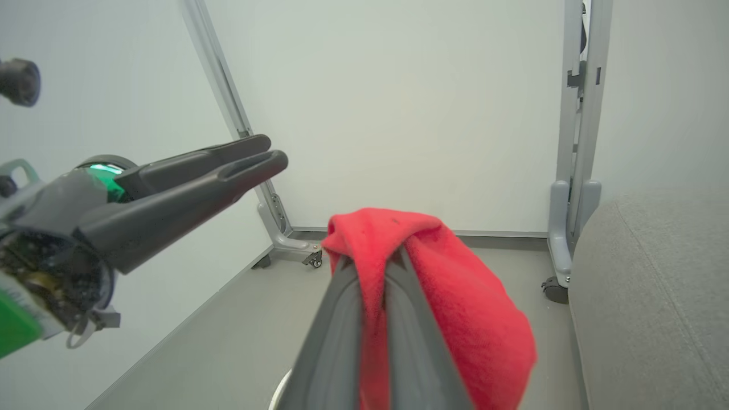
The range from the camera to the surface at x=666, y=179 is 60.5 cm.
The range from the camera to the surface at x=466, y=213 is 85.4 cm.
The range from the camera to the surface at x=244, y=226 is 96.0 cm.
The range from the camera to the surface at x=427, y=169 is 83.7 cm.
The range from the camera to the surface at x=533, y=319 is 63.2 cm.
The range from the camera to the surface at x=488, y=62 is 65.4 cm.
